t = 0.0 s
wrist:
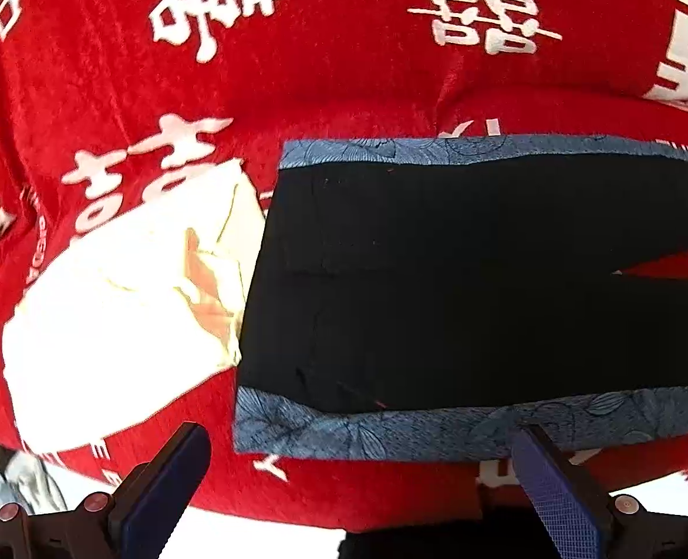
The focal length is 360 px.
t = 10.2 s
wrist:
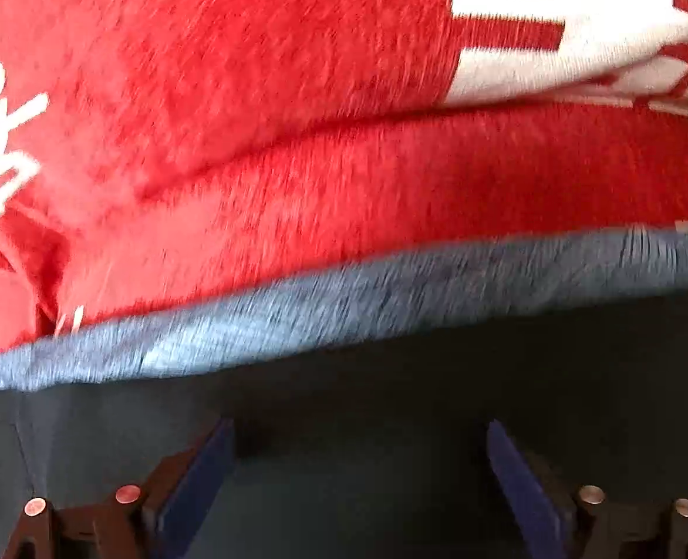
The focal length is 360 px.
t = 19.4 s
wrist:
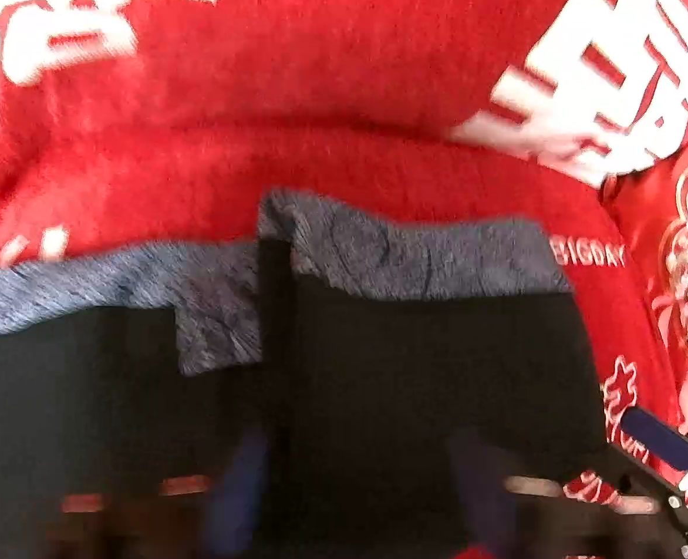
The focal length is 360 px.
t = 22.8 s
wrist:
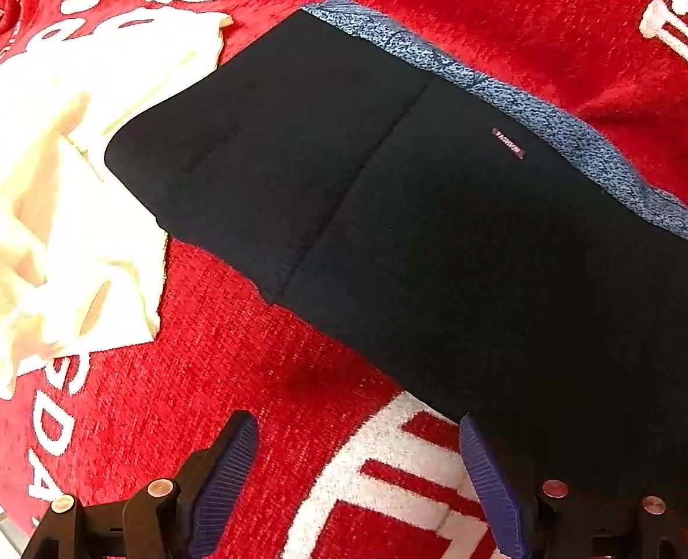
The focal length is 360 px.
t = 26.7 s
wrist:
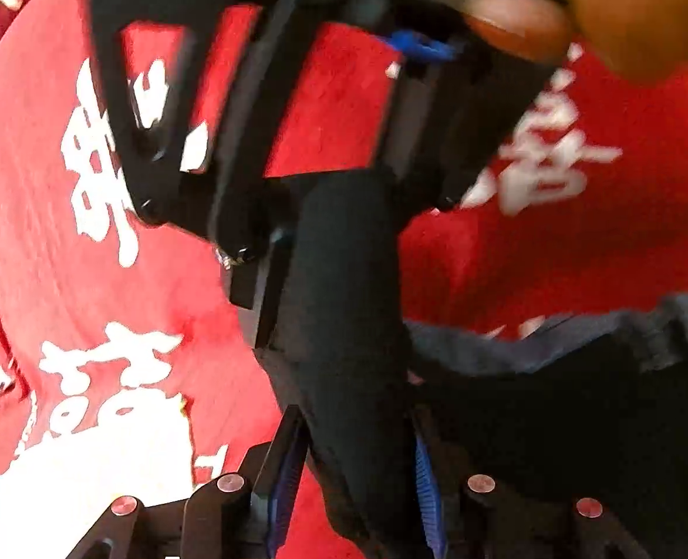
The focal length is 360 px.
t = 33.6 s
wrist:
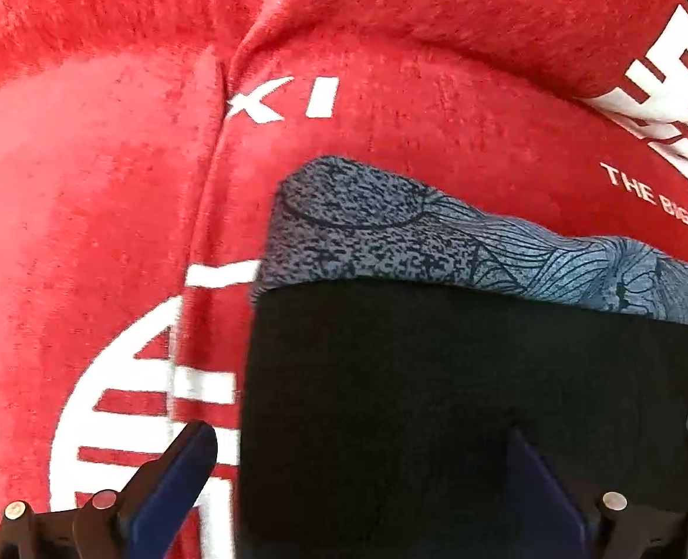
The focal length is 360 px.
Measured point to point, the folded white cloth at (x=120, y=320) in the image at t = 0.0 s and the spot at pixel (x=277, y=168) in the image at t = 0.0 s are 26 centimetres apart.
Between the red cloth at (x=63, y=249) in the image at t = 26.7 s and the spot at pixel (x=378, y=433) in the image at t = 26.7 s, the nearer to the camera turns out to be the spot at pixel (x=378, y=433) in the image at t = 26.7 s.
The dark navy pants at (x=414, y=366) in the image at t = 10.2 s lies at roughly 12 centimetres from the camera.
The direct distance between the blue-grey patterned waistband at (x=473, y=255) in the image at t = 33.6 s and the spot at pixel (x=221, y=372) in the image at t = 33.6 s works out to 13 centimetres.
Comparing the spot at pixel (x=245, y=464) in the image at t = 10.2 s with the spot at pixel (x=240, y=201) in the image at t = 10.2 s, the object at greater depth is the spot at pixel (x=240, y=201) in the image at t = 10.2 s.
